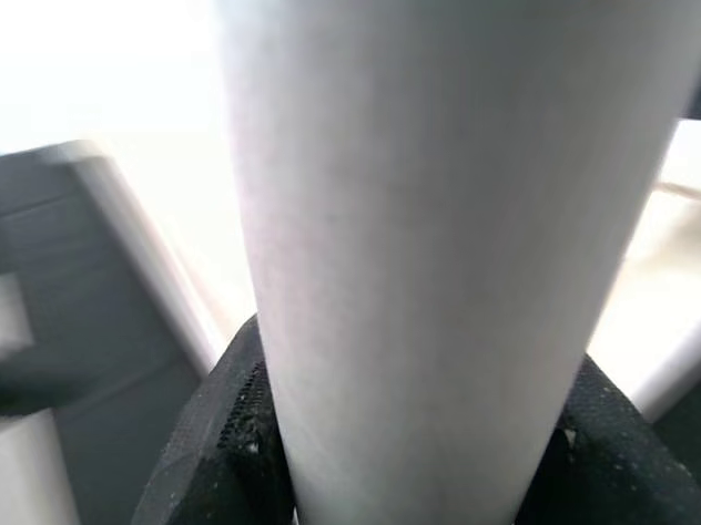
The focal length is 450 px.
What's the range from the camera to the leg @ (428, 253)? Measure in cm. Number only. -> 5.2
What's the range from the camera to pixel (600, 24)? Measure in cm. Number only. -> 4.0
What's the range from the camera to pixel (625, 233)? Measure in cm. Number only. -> 5.7
